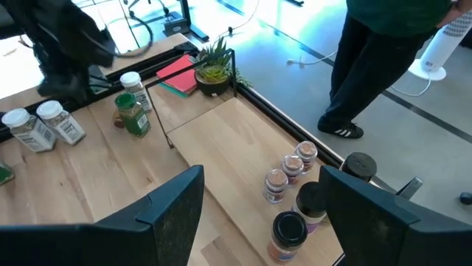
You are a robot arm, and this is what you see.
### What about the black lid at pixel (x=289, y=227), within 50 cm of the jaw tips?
yes

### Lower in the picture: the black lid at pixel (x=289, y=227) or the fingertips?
the black lid at pixel (x=289, y=227)

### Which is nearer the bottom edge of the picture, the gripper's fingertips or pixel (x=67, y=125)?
the gripper's fingertips

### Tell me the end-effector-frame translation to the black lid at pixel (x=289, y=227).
5.1 cm to the right, then 16.1 cm down, then 14.5 cm forward

